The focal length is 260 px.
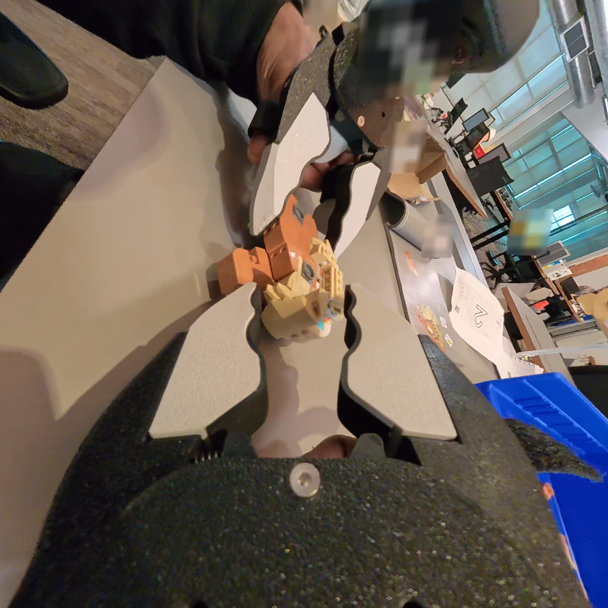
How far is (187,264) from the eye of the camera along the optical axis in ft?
0.520

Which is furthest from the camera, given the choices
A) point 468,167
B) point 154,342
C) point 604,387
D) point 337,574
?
point 468,167

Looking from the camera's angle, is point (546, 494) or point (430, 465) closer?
point (430, 465)

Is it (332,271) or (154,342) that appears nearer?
(154,342)

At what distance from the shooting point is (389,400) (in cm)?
6.9

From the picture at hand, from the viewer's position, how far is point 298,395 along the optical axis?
0.172m

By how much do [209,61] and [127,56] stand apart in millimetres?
1729

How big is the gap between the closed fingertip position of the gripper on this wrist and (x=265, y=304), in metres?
0.028

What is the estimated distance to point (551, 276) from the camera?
11.511 feet

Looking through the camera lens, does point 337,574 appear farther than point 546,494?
No

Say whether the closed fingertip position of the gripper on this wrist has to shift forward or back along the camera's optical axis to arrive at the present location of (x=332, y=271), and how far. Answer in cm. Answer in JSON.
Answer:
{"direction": "forward", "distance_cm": 4.0}

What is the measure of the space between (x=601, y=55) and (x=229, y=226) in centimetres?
744.7

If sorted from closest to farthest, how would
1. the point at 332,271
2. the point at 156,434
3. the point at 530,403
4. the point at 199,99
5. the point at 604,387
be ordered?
the point at 156,434 < the point at 332,271 < the point at 199,99 < the point at 530,403 < the point at 604,387

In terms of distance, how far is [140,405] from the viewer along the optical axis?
67 mm

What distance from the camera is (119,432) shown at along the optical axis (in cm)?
6.1

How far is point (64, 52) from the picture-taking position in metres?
1.100

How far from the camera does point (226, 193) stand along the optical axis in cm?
20.3

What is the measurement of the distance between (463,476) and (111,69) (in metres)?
1.899

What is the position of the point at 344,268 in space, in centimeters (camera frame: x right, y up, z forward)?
(4.3, 3.7, 26.9)

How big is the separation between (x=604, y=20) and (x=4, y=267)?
7.112 metres

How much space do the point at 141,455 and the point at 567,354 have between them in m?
6.770

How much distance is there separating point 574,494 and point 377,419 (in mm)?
519

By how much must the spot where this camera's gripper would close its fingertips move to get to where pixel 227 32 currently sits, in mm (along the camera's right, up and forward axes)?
(-61, 207, 60)

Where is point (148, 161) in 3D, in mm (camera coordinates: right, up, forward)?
(-103, 94, 169)

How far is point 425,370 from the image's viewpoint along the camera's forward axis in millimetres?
79

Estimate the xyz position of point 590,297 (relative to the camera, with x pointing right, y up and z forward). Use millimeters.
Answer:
(4463, 96, 3971)

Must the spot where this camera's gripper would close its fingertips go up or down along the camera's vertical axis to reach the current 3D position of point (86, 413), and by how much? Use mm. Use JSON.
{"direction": "down", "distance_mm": 54}
